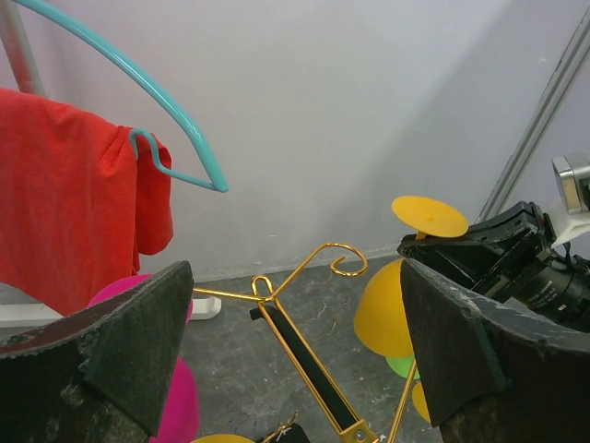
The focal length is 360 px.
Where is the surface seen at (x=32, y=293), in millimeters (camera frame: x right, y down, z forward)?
(-298, 81, 395)

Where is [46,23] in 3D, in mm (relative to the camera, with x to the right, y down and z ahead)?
(-287, -223, 403)

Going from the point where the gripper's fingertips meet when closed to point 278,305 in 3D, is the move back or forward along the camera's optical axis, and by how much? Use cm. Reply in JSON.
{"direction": "forward", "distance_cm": 16.5}

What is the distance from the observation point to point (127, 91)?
1.531 ft

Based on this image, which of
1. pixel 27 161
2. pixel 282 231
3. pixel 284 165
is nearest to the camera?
pixel 27 161

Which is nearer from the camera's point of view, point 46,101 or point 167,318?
point 167,318

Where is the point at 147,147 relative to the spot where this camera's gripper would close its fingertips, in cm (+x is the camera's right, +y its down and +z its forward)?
(-11.4, -7.5, 12.2)

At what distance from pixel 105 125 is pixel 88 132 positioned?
0.014 m

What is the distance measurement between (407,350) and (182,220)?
404 millimetres

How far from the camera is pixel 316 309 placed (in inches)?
26.57

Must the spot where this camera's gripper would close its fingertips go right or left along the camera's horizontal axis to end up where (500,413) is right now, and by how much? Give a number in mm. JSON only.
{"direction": "right", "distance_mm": 45}

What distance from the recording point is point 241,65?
492mm

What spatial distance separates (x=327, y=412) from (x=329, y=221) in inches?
19.62

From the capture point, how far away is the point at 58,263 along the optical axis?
0.332 metres

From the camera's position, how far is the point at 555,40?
681 millimetres

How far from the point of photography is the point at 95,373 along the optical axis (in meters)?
0.078

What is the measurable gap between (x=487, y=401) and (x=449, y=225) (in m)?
0.285

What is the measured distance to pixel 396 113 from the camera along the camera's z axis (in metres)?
0.631

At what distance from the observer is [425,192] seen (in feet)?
2.586

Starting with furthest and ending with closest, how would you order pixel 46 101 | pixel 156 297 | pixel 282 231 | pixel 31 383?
pixel 282 231 > pixel 46 101 > pixel 156 297 > pixel 31 383

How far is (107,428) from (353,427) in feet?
0.613

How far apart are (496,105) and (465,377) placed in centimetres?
76.9

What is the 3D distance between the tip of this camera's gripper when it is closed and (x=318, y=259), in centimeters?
62.6

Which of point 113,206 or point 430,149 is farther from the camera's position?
point 430,149

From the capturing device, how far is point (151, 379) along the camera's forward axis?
107 millimetres

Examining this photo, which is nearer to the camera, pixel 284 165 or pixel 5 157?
pixel 5 157

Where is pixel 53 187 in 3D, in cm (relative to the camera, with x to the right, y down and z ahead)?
(-20.4, -2.7, 29.4)
